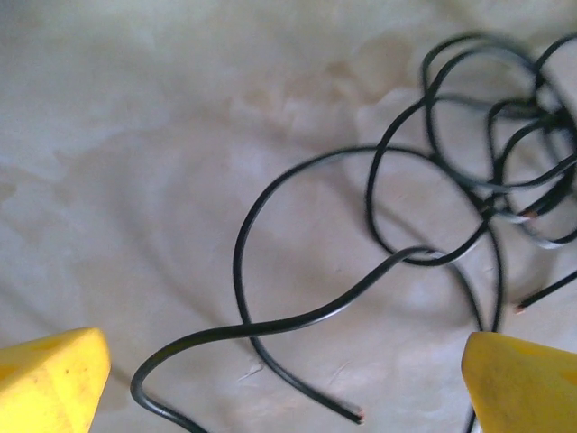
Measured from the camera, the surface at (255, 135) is 136 millimetres away.
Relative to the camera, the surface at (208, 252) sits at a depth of 131 millimetres.
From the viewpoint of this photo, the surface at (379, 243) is 143 millimetres away.
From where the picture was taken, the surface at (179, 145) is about 131 millimetres away.
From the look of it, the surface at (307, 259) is 137 millimetres from the camera.
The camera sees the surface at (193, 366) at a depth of 128 millimetres.
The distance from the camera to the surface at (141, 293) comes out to 126 millimetres.
